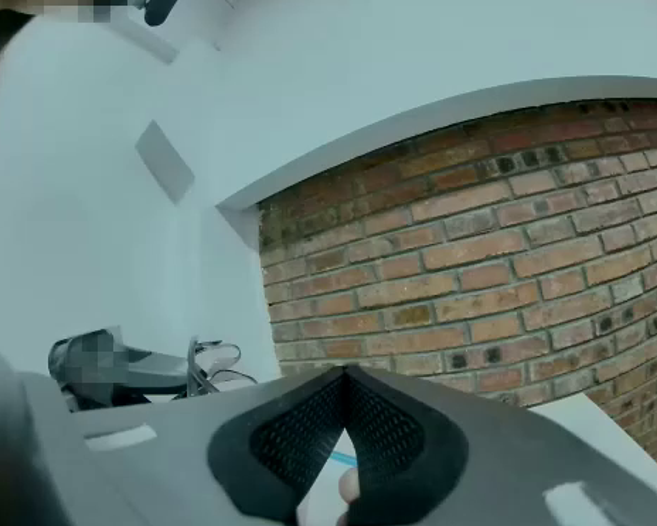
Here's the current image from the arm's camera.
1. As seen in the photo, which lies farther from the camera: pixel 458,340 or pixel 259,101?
pixel 259,101
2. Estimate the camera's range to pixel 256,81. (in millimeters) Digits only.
548
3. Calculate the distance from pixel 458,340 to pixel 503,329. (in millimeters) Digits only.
104
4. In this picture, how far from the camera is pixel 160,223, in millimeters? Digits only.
546
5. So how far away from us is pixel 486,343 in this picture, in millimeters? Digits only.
377
